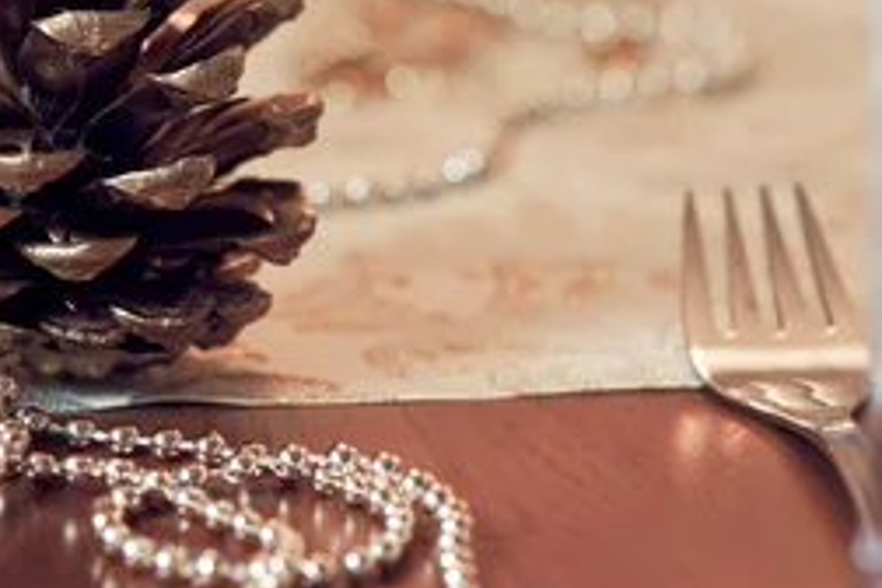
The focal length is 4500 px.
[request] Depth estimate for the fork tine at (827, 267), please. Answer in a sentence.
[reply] Relative to the camera, the fork tine at (827, 267) sits at a depth of 596 mm.
